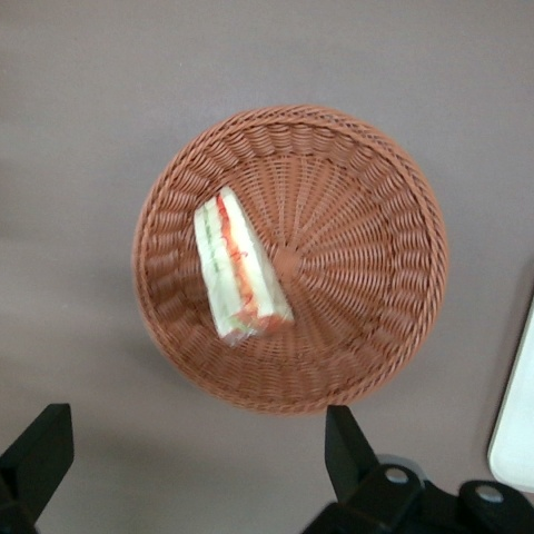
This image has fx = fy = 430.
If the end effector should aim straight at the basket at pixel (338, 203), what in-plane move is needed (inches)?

right 4.6 and up 3.0

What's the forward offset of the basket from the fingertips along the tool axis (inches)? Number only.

10.9

